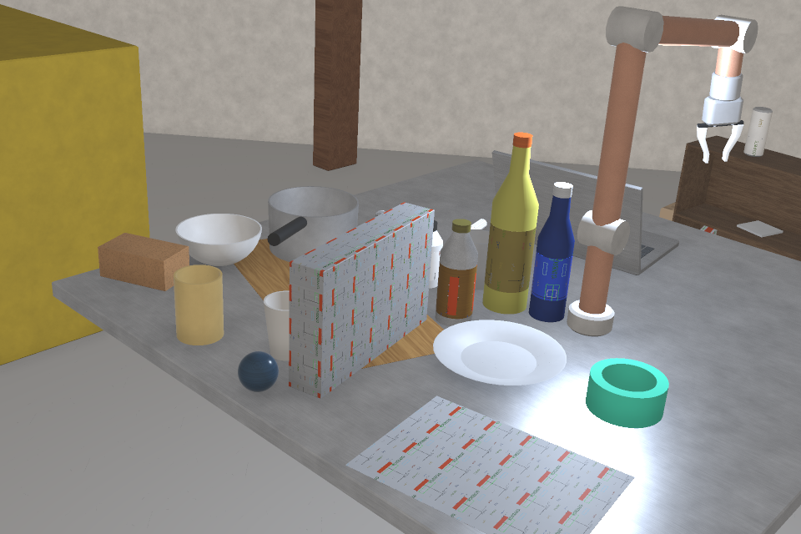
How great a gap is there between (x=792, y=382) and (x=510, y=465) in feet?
1.695

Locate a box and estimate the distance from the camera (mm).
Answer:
[142,260], 1560 mm

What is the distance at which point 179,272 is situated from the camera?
1408 millimetres

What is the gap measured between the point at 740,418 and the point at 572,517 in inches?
14.23

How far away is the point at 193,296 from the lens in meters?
1.370

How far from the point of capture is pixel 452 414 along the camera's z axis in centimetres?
126.7

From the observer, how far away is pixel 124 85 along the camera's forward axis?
8.623ft

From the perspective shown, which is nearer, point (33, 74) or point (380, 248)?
point (380, 248)

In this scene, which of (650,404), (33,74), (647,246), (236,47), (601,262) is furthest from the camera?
(236,47)

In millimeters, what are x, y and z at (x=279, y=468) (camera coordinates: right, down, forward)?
(-295, 493, 2259)

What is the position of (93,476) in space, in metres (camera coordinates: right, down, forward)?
(-0.729, 0.497, 2.193)

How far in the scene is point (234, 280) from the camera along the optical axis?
1621 millimetres

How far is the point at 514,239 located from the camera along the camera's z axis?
1503mm

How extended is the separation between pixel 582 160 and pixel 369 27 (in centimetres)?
126.5

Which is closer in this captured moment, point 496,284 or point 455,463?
point 455,463

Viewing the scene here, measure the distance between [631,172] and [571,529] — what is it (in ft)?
12.407

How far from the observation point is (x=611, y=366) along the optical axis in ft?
4.335

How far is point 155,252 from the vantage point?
157.6cm
